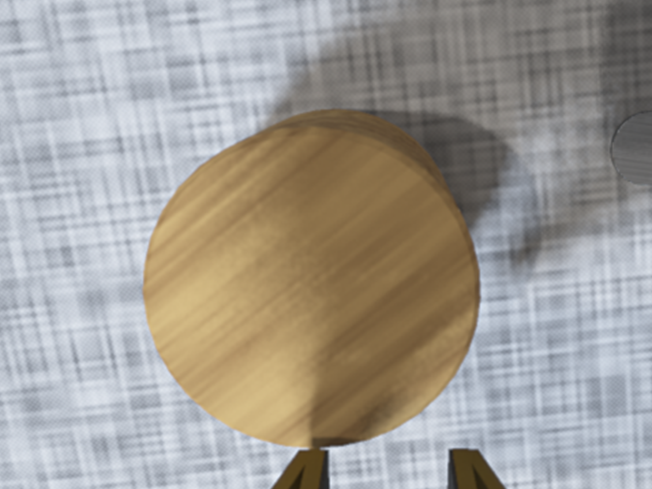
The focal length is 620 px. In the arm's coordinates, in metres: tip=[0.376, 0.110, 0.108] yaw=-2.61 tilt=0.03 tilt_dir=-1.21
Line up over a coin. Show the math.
Coin: pixel (648, 148)
Going straight down, the gripper lands at: (388, 340)
Gap right in the image: about 0.065 m
Gap up in the image: about 0.051 m
Image right, in the arm's axes = (cos(yaw), sin(yaw)) = (cos(-2.61), sin(-2.61)) = (-0.862, -0.507)
Image up, in the arm's axes = (-sin(yaw), cos(yaw)) = (0.507, -0.862)
Move = gap right * image right + gap up * image up = 0.065 * (-0.862, -0.507) + 0.051 * (0.507, -0.862) = (-0.030, -0.077) m
Target = tip + move = (0.376, 0.110) + (-0.030, -0.077) = (0.346, 0.033) m
Length of the move = sqrt((-0.030)^2 + (-0.077)^2) = 0.083 m
Lined up before moving (within 0.02 m)? 0.083 >= 0.02, so no
